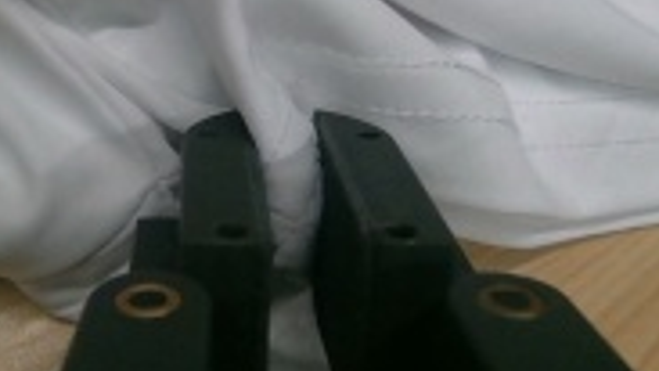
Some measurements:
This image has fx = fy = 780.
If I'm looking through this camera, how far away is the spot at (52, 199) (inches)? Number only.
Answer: 3.4
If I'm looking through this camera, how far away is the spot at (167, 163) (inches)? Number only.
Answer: 3.7
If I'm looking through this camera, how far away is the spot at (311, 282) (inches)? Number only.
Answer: 3.8
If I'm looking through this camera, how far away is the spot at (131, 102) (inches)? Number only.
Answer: 3.7
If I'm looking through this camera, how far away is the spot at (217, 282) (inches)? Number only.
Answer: 2.9
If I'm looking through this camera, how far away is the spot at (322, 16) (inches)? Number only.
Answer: 3.9
